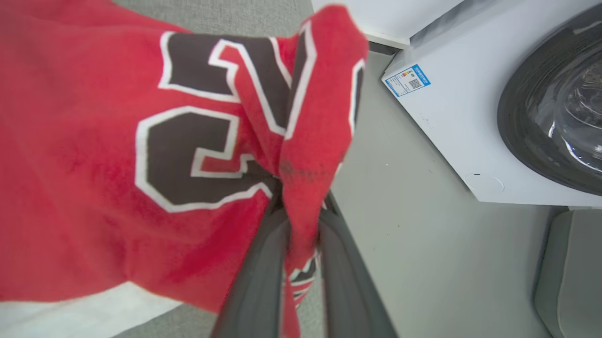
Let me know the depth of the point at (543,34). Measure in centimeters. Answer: The point at (543,34) sits 39.8 centimeters from the camera.
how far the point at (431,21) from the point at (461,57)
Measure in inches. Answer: From the point at (431,21) to the point at (461,57) it is 7.6 inches.
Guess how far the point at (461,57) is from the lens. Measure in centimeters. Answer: The point at (461,57) lies at roughly 51.3 centimeters from the camera.
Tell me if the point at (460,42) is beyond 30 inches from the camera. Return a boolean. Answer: False
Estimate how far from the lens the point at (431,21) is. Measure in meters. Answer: From the lens, the point at (431,21) is about 0.629 meters away.
